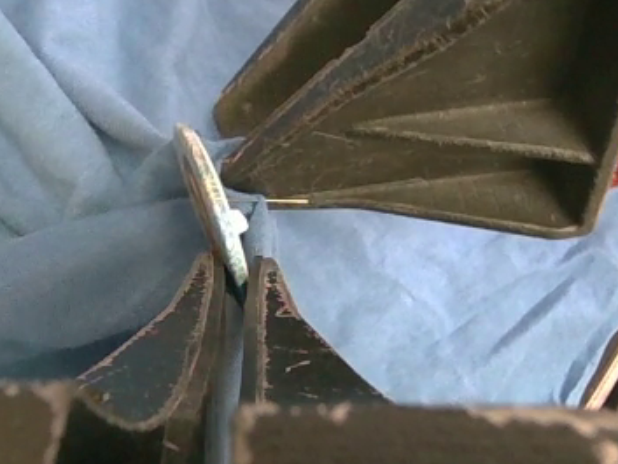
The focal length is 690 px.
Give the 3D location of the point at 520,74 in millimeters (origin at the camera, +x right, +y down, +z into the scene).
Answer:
(41, -30, 132)

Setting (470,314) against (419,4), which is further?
(470,314)

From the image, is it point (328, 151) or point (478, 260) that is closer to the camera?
point (328, 151)

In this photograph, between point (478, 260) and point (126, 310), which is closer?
point (126, 310)

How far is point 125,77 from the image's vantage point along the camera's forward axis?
9.17 inches

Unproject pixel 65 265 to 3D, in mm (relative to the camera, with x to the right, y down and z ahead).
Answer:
(-67, 9, 186)

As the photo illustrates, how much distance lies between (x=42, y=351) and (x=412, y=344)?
0.162 meters

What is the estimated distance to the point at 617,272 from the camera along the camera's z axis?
0.381 m

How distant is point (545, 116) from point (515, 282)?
223 millimetres

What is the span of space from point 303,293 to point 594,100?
16.0 centimetres

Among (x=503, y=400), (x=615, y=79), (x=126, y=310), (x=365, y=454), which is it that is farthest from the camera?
(x=503, y=400)

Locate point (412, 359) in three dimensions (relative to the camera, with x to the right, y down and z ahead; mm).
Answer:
(44, 54, 298)

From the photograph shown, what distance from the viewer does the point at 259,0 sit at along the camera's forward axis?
282 mm

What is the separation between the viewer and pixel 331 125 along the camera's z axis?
14.0 centimetres

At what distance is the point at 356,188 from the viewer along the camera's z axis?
6.14 inches

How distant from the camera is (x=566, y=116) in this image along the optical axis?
13.5cm

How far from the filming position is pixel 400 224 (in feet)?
1.014

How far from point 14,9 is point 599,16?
0.178m

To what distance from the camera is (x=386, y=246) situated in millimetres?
302

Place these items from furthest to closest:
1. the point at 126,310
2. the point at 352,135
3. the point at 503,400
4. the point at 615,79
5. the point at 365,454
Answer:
the point at 503,400, the point at 126,310, the point at 352,135, the point at 615,79, the point at 365,454

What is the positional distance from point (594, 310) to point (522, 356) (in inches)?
2.37

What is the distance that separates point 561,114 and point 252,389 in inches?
3.48

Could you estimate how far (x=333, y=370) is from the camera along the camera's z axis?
0.088m
